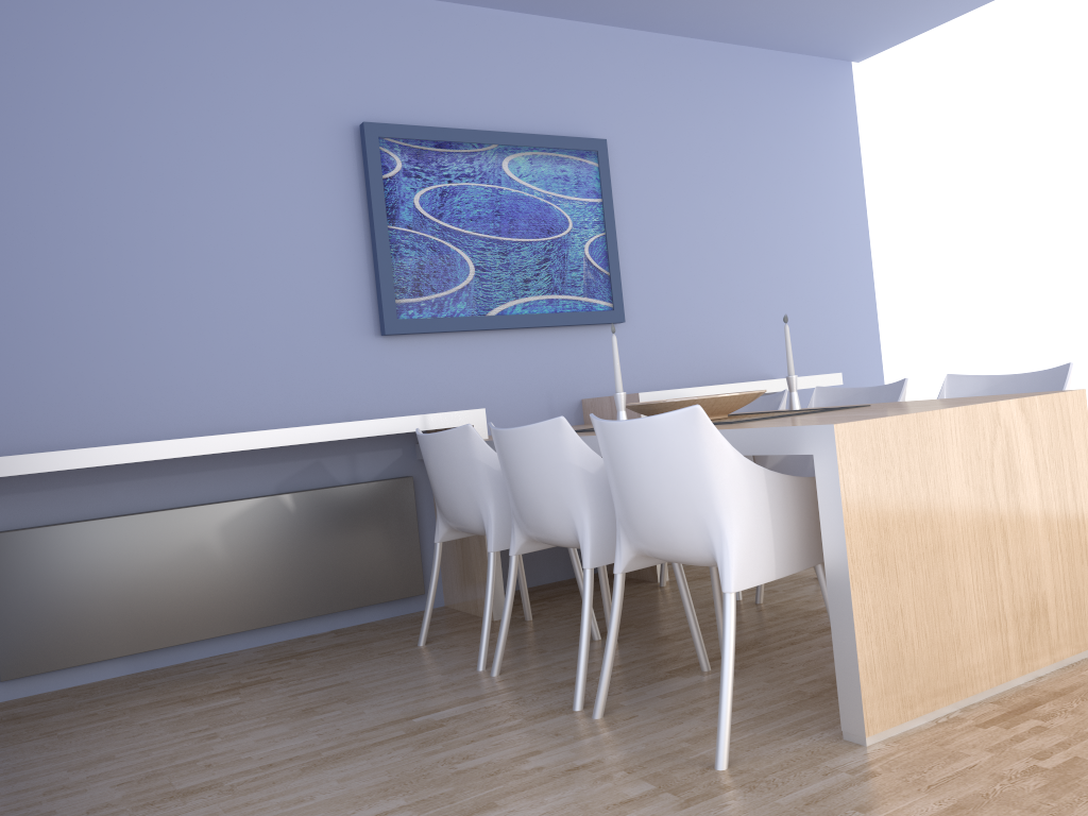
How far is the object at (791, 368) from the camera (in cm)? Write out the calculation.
Edges: (783, 315), (795, 410)
Physical size: about 34.0 cm
Size in the image = sqrt((795 - 783)^2 + (410 - 315)^2) = 96 px
Focal length: about 940 px
Depth = focal length * physical size / size in the image = 940 * 34.0 / 96 = 332.9 cm
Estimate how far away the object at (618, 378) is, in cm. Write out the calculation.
Edges: (614, 325), (619, 420)
Physical size: about 30.1 cm
Size in the image = sqrt((619 - 614)^2 + (420 - 325)^2) = 95 px
Depth = focal length * physical size / size in the image = 940 * 30.1 / 95 = 297.8 cm
